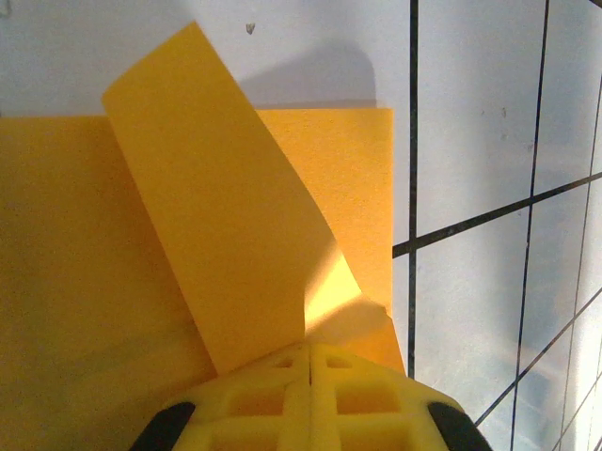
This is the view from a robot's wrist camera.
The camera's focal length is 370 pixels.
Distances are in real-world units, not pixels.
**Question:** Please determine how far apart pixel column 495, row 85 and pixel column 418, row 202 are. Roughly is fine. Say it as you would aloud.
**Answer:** six centimetres

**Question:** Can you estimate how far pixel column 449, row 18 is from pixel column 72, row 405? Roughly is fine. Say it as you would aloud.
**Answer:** fourteen centimetres

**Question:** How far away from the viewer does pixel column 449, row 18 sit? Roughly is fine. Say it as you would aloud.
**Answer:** twelve centimetres

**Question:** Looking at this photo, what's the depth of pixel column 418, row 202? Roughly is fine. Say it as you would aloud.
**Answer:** twelve centimetres

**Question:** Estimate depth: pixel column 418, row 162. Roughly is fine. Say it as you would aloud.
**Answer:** twelve centimetres

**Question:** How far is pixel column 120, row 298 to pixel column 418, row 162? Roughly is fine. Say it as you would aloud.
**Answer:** nine centimetres

